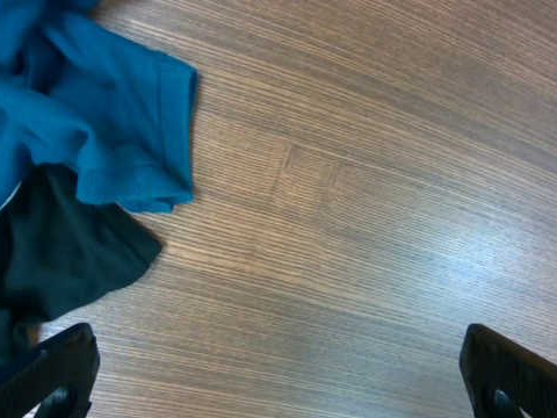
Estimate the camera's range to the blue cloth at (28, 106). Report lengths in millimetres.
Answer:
I'd say 178 mm.
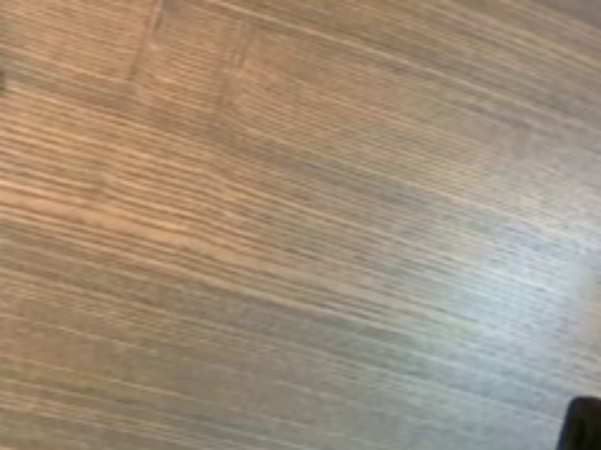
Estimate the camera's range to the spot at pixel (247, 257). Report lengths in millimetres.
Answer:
I'd say 329 mm.
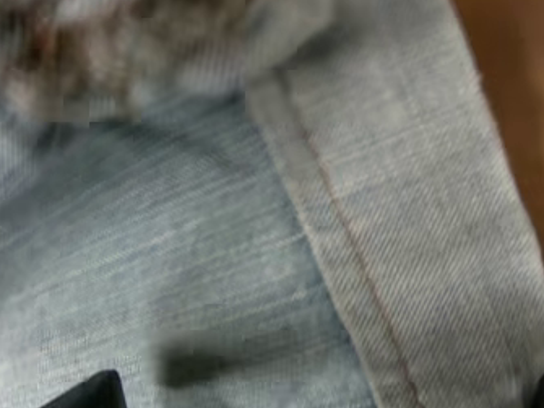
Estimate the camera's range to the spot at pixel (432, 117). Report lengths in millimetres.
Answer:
I'd say 78 mm.
